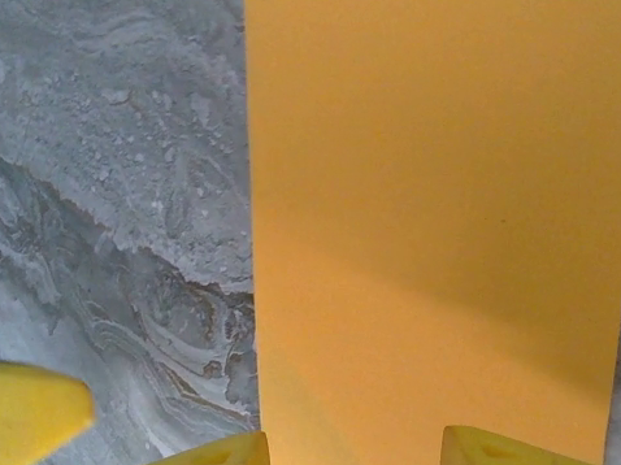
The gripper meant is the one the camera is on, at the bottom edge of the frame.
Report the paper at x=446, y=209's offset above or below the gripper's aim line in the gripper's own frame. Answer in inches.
up: 1.2 inches
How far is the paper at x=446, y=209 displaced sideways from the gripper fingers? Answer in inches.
right: 0.9 inches
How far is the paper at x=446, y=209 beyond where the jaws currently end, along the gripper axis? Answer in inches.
1.8 inches
